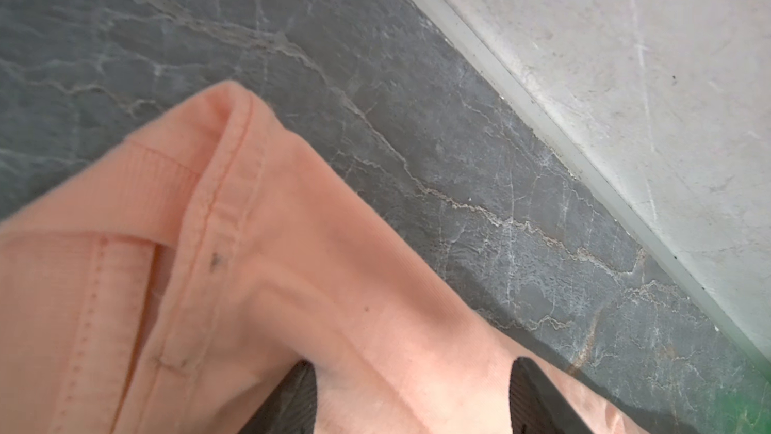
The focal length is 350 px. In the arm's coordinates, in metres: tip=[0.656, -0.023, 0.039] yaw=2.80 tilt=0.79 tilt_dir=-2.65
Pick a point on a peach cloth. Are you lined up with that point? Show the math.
Peach cloth: at (205, 264)
Where the gripper would land if lowered vertically: (378, 364)
Gap right in the picture ~ -0.048 m
Gap up in the picture ~ 0.033 m
Picture right, in the arm's axes = (cos(yaw), sin(yaw)) = (cos(2.80), sin(2.80)) = (-0.942, 0.335)
Picture up, in the arm's axes = (-sin(yaw), cos(yaw)) = (-0.335, -0.942)
Move = gap right * picture right + gap up * picture up = -0.048 * (-0.942, 0.335) + 0.033 * (-0.335, -0.942) = (0.034, -0.047) m
Target = tip + move = (0.656, -0.023) + (0.034, -0.047) = (0.690, -0.070) m
Distance to move = sqrt(0.034**2 + (-0.047)**2) = 0.058 m
Lined up (within 0.02 m)? 0.058 >= 0.02, so no
